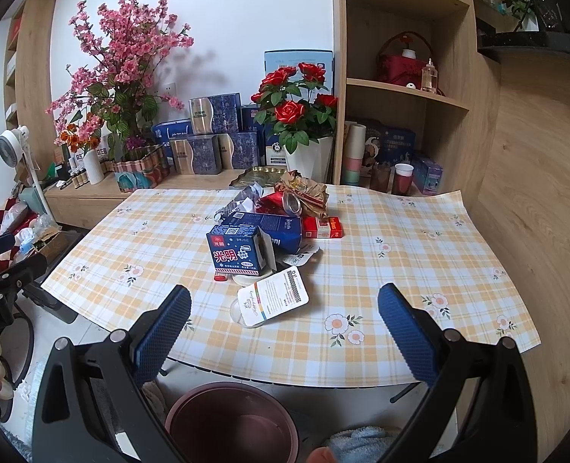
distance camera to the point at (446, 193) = 66 cm
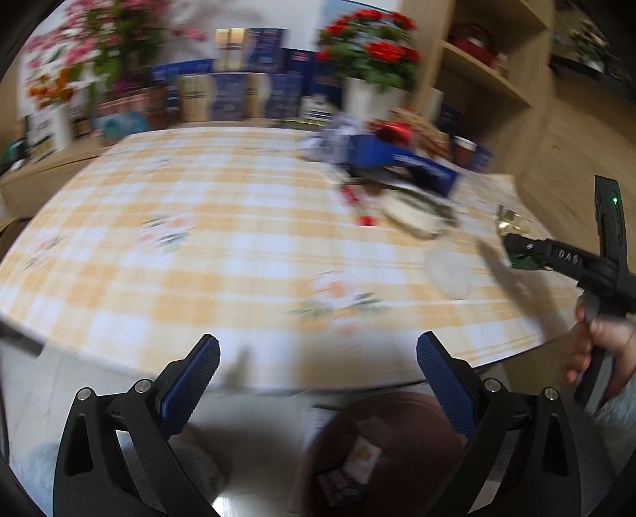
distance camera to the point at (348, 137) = 33 cm
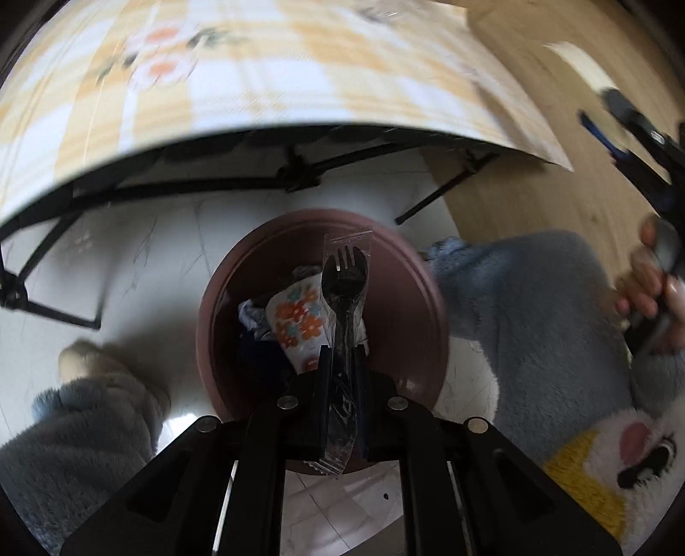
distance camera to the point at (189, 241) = 50 cm
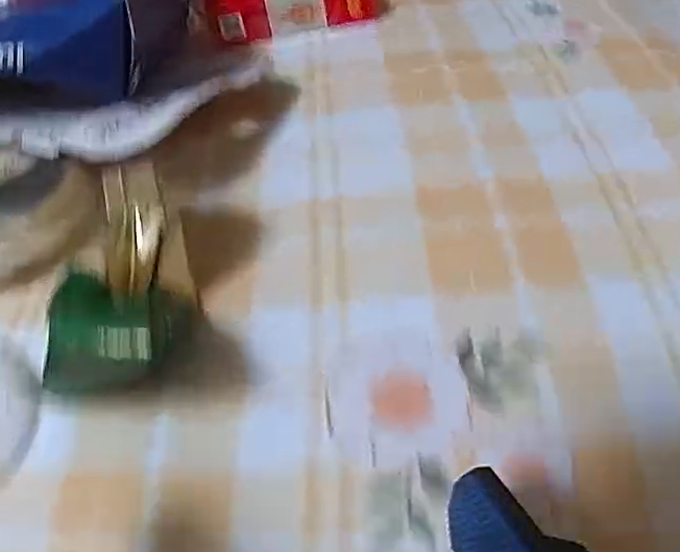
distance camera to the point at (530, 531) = 9 cm
